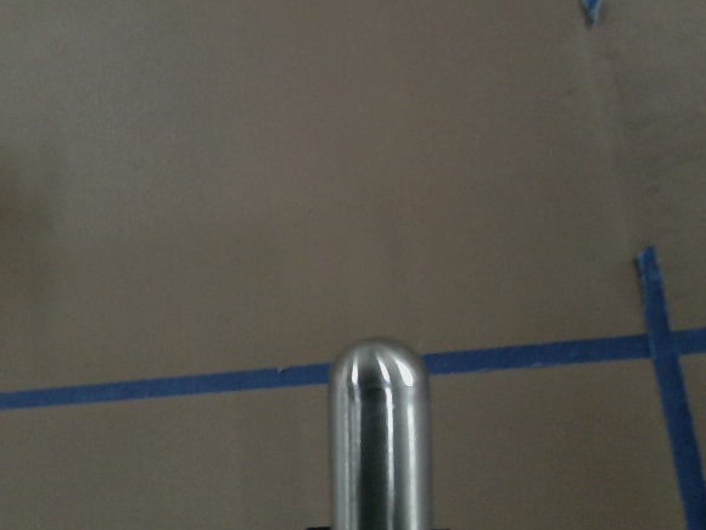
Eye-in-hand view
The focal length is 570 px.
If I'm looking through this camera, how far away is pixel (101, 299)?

About 306 mm

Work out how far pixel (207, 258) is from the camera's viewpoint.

About 292 mm

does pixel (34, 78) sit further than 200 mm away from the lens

Yes

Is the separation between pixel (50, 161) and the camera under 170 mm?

No

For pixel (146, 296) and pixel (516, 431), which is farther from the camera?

Pixel (146, 296)

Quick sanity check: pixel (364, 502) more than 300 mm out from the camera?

No

